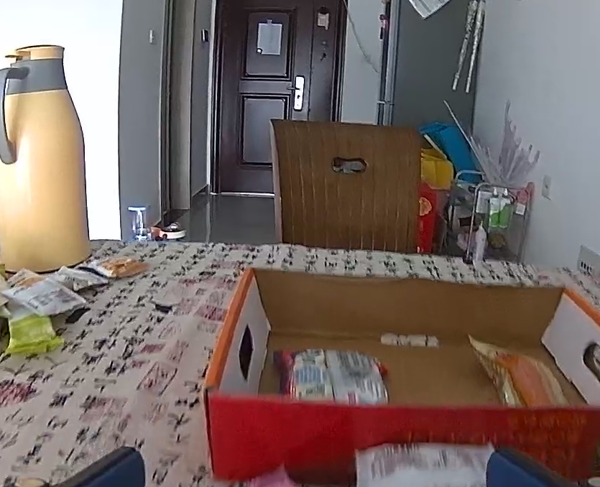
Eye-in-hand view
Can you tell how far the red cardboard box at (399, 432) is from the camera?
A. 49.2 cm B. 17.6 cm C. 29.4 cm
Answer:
C.
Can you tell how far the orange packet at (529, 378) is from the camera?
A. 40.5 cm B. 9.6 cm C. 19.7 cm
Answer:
A.
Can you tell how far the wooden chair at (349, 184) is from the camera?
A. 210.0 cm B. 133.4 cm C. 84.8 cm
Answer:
B.
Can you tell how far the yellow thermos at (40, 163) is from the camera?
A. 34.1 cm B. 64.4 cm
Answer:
B.
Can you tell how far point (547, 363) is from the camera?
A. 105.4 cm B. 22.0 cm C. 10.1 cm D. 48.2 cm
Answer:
D.
